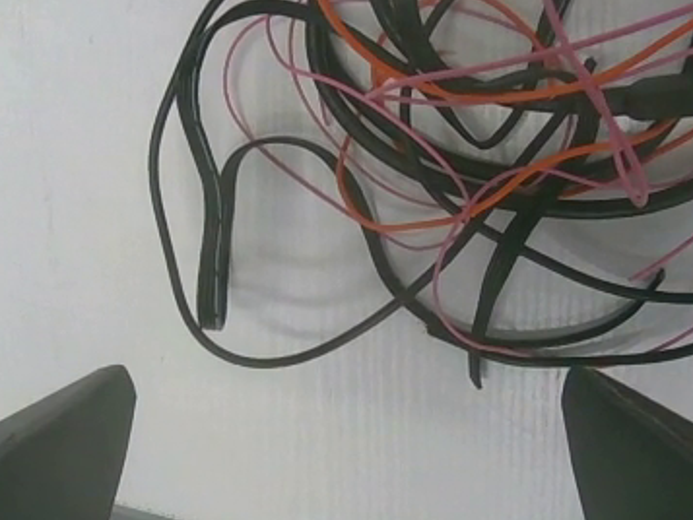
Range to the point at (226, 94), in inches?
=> 10.3 in.
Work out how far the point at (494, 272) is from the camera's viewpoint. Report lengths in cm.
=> 22.4 cm.
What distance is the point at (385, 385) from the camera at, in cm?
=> 26.4 cm.
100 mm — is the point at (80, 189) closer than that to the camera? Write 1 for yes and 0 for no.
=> 0
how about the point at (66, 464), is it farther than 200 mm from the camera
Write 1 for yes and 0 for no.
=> 0
